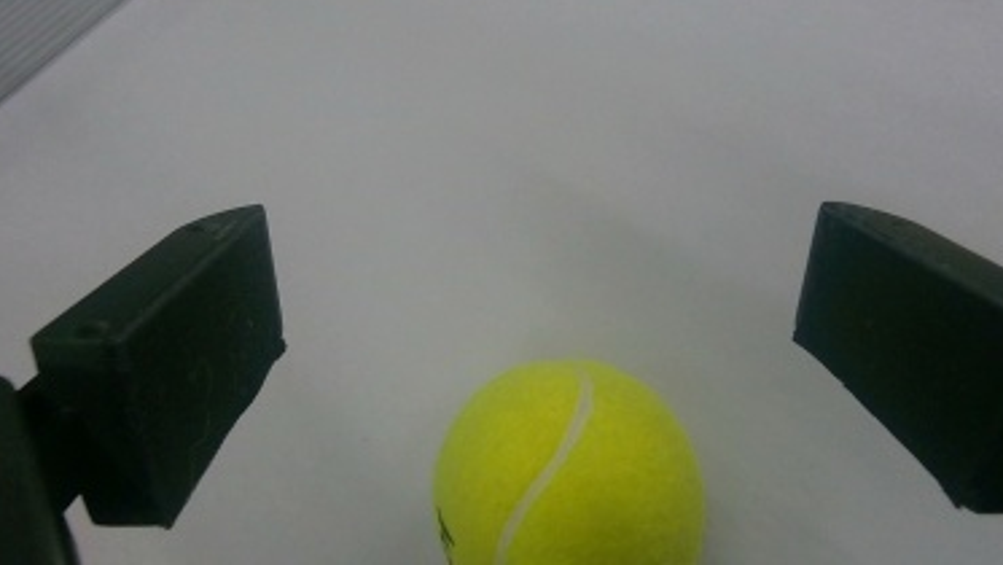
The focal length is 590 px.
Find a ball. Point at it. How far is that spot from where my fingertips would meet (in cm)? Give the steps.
Where the fingertips would meet: at (542, 275), depth ≈ 11.2 cm
Ball: at (571, 469), depth ≈ 12.0 cm
Forward = object depth − fingertip depth = 12.0 − 11.2 = 0.8 cm
Right of the fingertips ≈ 0.7 cm
Down from the fingertips ≈ 4.0 cm
Straight-line distance = √(forward² + right² + down²) = √(0.8² + 0.7² + 4.0²) = 4.1 cm
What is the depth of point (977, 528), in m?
0.149
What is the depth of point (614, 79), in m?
0.240
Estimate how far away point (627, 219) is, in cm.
21.0
